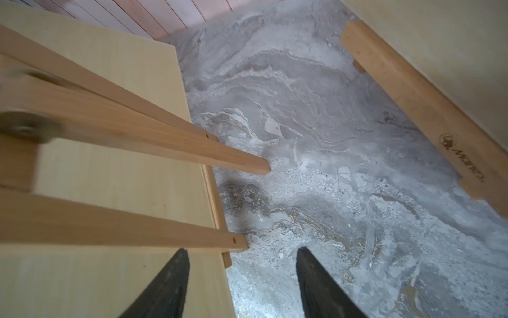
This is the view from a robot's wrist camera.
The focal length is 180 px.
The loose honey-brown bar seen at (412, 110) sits 18 centimeters from the gripper's fingertips.
